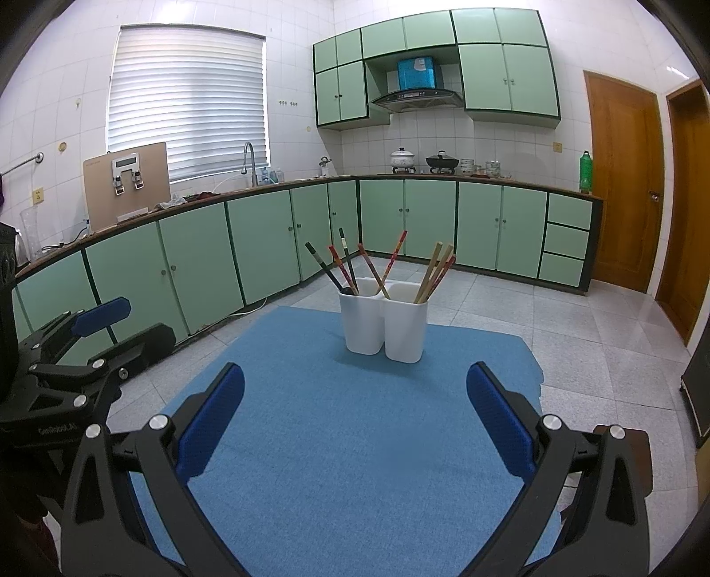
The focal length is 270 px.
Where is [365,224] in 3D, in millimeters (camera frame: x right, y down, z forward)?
(90, -616, 2511)

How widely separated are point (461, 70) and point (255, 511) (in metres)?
2.544

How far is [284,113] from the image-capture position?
6.854 ft

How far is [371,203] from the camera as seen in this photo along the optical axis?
7.809 ft

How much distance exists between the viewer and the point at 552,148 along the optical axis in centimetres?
167.3

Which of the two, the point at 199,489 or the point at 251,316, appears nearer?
the point at 199,489

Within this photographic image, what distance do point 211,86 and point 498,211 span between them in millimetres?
2428

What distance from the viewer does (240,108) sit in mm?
1726

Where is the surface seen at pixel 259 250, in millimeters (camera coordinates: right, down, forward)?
(-607, -252, 1636)

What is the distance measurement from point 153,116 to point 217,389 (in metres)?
2.107

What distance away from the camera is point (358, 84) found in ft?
6.589

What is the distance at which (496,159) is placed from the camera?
79.83 inches

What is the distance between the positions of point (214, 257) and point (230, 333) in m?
0.452

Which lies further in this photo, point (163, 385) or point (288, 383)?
point (163, 385)

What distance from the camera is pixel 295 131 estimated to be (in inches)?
88.75

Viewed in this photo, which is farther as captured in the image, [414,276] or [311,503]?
[414,276]

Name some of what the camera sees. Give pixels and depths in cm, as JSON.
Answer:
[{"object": "dark bench", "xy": [444, 178], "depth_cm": 192.4}]

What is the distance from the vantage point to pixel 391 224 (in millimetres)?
2359
